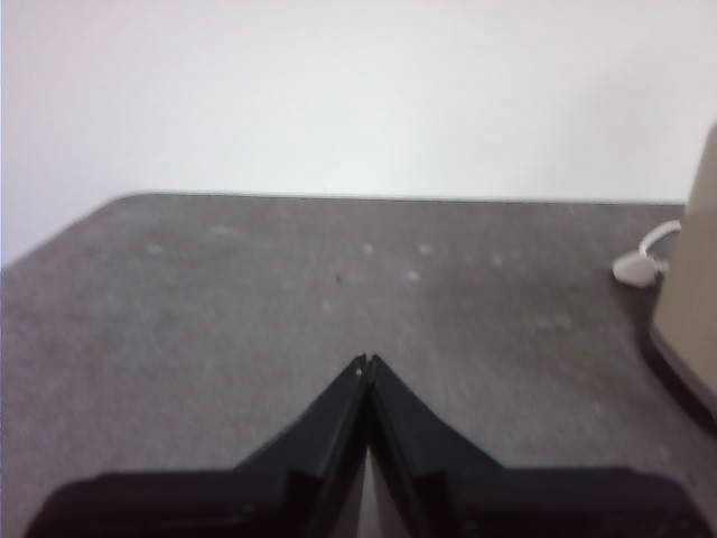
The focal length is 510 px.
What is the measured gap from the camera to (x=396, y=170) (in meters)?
0.751

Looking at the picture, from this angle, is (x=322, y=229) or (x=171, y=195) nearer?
(x=322, y=229)

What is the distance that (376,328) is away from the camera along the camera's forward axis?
0.431m

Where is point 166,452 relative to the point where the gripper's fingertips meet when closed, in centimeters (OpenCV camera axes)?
(-12.0, 7.9, 18.1)

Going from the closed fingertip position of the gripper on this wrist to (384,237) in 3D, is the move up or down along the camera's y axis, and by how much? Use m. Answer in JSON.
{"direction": "up", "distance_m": 0.070}

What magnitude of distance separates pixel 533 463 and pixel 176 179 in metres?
0.645

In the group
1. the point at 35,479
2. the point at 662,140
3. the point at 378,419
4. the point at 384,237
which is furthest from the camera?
the point at 662,140

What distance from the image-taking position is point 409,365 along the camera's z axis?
385 millimetres

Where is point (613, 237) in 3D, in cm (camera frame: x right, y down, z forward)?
(30.2, -4.0, 62.6)

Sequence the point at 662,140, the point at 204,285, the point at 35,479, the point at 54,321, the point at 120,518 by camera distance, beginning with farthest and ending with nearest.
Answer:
the point at 662,140 → the point at 204,285 → the point at 54,321 → the point at 35,479 → the point at 120,518

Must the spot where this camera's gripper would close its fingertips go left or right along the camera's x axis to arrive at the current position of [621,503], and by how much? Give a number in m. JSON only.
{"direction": "right", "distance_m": 0.025}

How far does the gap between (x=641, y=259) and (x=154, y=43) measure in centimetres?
65.0

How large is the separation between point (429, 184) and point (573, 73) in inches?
9.45

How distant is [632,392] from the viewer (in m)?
0.360

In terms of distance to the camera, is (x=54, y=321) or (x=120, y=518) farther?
(x=54, y=321)

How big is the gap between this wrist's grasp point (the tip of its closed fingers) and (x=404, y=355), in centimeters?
27.6

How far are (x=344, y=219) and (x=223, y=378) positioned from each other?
1.144ft

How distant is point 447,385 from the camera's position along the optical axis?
1.195 ft

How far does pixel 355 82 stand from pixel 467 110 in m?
0.160

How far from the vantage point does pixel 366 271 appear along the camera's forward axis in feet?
1.745

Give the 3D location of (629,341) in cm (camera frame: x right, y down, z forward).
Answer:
(21.5, 5.9, 41.9)

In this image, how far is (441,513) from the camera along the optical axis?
5.4cm

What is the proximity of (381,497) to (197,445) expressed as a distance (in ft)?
0.774

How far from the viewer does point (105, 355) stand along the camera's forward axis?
392 millimetres

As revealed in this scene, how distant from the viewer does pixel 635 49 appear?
2.216 ft

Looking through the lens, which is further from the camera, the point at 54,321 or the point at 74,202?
the point at 74,202

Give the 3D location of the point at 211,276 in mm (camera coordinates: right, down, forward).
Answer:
(-158, 7, 516)
